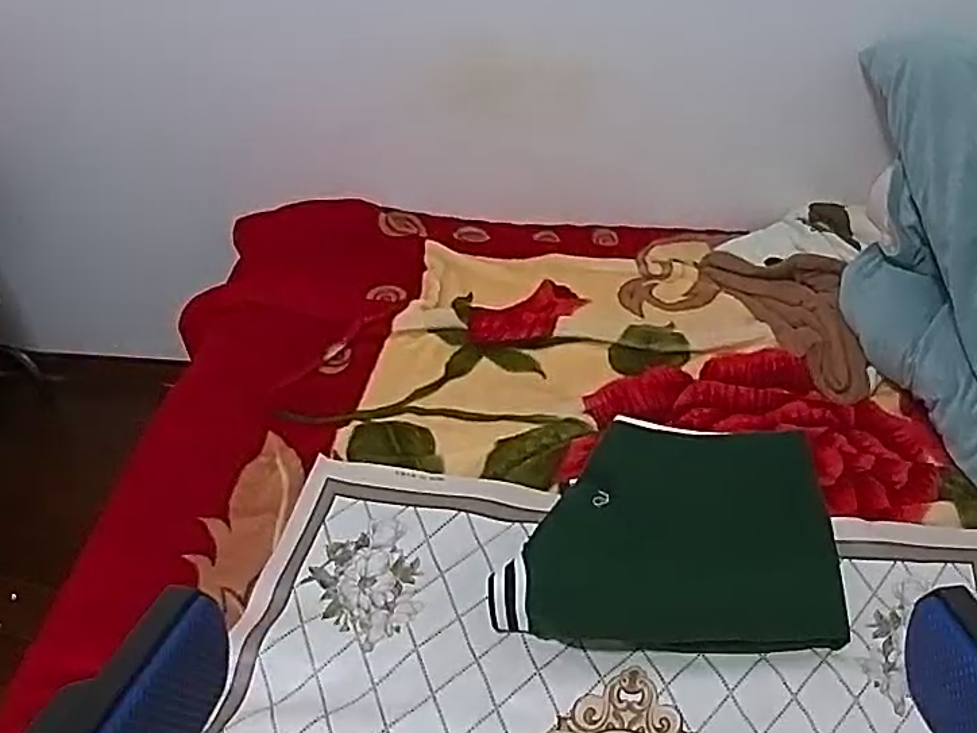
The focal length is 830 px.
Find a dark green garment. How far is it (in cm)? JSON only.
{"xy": [701, 508], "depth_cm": 91.1}
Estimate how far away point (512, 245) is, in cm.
152.3
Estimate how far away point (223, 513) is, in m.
1.014
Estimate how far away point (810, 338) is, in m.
1.282
